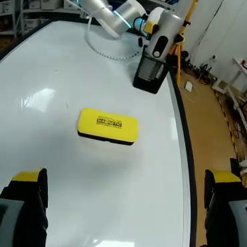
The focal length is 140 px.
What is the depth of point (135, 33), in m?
0.656
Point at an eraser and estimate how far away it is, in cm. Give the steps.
Pixel: (107, 125)
Opposite edges: (78, 120), (138, 133)
Span in pixels = √((138 - 78)² + (133 - 120)²) = 61 px
True span ≈ 11.5 cm
Depth = focal length · true span / span in pixels = 140 · 11.5 / 61 = 26.4 cm
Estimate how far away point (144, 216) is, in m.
0.182
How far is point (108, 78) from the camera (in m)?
0.370
